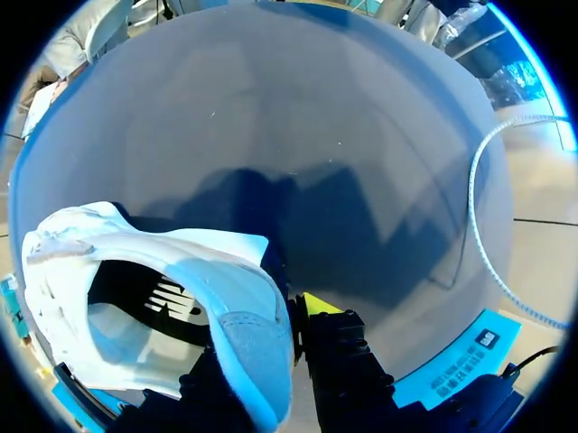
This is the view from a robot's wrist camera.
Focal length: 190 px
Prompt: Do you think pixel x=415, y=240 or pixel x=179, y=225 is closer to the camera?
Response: Between pixel x=415, y=240 and pixel x=179, y=225, the one closer to the camera is pixel x=179, y=225.

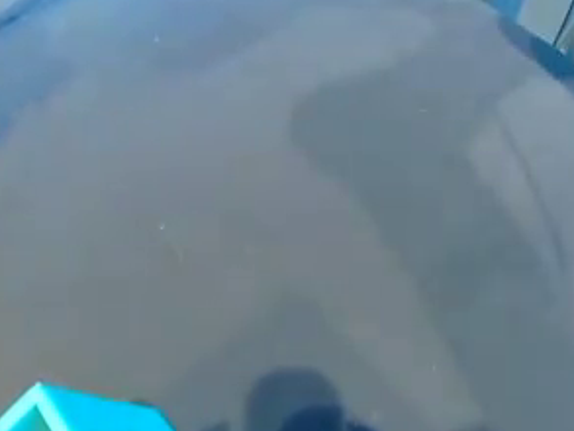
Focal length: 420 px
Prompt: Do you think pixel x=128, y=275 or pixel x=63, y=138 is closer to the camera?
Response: Between pixel x=128, y=275 and pixel x=63, y=138, the one closer to the camera is pixel x=128, y=275.

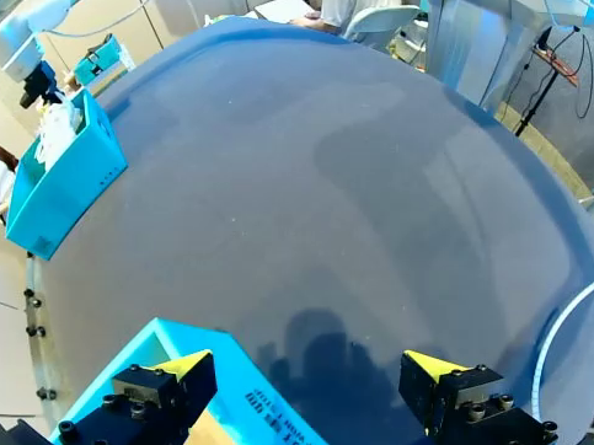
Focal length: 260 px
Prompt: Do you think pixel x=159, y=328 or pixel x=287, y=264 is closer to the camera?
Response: Between pixel x=159, y=328 and pixel x=287, y=264, the one closer to the camera is pixel x=159, y=328.

